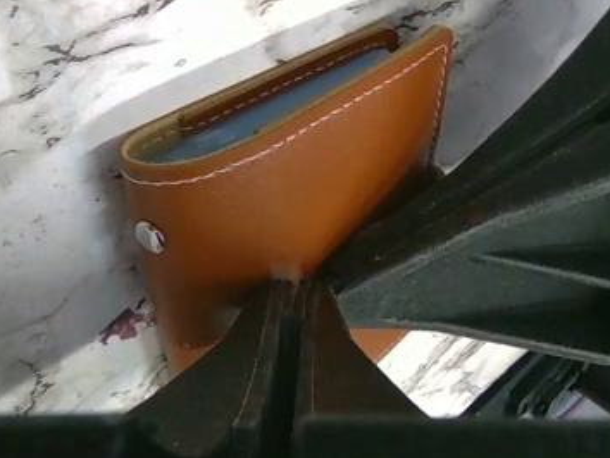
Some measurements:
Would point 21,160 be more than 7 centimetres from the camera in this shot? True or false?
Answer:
true
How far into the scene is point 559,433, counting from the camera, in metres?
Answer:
roughly 0.033 metres
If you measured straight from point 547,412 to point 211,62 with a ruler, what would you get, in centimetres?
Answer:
roughly 43.9 centimetres
